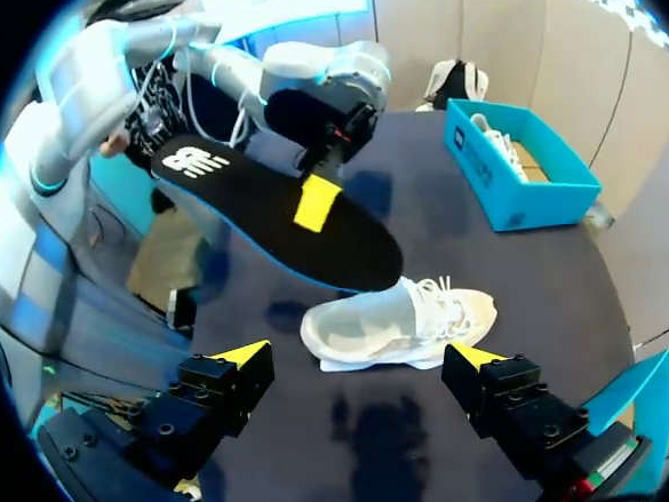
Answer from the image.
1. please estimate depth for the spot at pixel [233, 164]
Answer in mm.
182 mm.
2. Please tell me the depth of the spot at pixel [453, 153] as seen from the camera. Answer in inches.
22.2 in.
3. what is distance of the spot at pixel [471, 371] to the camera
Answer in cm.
7.4 cm.
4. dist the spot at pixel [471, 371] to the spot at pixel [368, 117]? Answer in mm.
201 mm.
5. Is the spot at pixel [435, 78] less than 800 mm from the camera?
No.
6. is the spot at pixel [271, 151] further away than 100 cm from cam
No.
